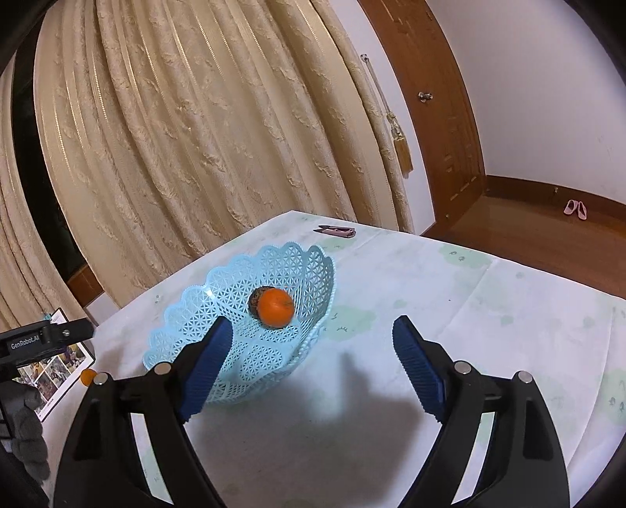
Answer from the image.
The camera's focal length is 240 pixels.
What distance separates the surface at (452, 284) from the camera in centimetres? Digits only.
19.8
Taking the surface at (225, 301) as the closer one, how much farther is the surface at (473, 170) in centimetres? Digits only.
130.5
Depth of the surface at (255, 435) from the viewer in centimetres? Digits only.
14.2
